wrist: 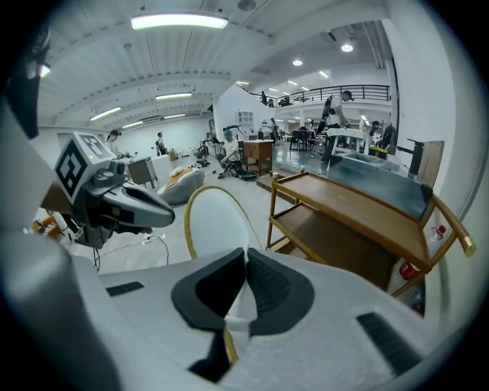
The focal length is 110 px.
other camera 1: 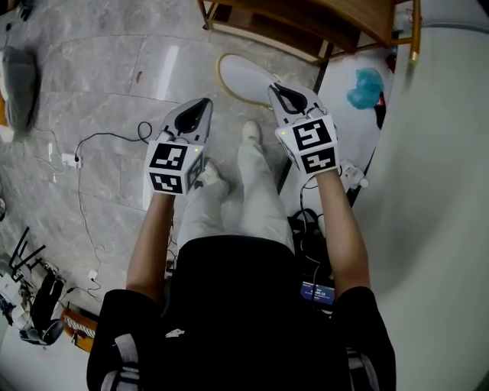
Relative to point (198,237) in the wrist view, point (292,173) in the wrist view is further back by 1.95 m.
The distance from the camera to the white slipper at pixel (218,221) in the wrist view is 0.13 m.
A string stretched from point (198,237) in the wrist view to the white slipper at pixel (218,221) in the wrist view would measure 0.03 m.
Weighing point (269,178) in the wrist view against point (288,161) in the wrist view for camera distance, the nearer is point (269,178) in the wrist view.
